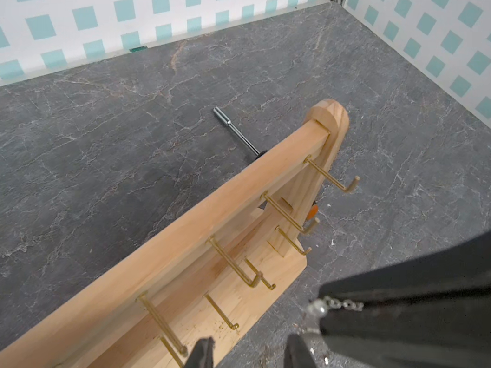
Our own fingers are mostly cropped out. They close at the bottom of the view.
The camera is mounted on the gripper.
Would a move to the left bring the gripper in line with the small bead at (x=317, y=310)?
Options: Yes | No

No

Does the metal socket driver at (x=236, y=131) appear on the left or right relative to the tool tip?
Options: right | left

left

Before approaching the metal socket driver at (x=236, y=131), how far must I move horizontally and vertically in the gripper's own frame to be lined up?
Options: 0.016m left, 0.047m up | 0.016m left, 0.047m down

0.016m left, 0.047m down

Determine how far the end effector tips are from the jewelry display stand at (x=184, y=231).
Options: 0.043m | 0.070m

0.070m

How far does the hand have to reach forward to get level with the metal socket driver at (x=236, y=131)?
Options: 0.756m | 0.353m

0.353m

